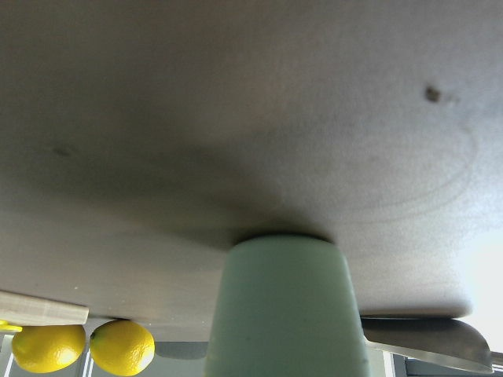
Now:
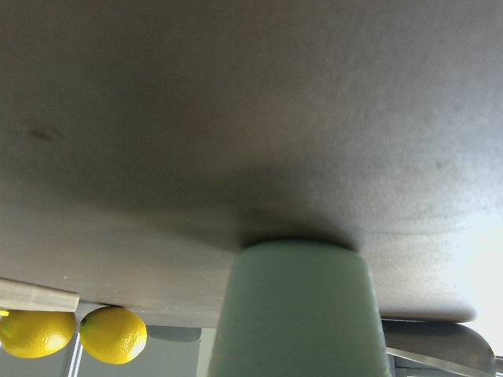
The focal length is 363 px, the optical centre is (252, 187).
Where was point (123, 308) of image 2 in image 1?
[131, 321]
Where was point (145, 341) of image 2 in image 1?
[152, 353]
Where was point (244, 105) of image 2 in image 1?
[214, 121]
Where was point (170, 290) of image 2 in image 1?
[174, 297]
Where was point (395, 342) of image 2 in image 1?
[392, 339]
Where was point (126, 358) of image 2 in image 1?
[135, 370]
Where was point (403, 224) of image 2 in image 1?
[364, 213]
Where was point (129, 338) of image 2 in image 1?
[137, 350]
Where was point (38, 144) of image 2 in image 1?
[59, 159]
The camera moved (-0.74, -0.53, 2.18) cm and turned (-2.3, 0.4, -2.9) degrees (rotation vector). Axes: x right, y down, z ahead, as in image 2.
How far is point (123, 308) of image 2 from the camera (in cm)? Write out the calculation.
Match in image 1: (131, 321)
Lens distortion: small
Without the rotation = (131, 321) rotated by (2.3, -0.4, 2.9) degrees = (124, 299)
Shift in y = 299 - 308 = -9 px, too small to triangulate
Estimated depth ≈ 45.9 cm
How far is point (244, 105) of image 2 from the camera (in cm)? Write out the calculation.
Match in image 1: (214, 121)
Lens distortion: small
Without the rotation = (214, 121) rotated by (2.3, -0.4, 2.9) degrees = (215, 104)
Shift in x = 215 - 244 = -29 px
Pixels from centre = 215 - 252 = -37 px
Depth = (focal length · move right - pixels from centre · move ahead) / shift = (363 · (-0.74) - (-37) · 2.18) / (-29) = (-268.62 - (-80.66)) / (-29) = -187.96 / (-29) = 6.5 cm
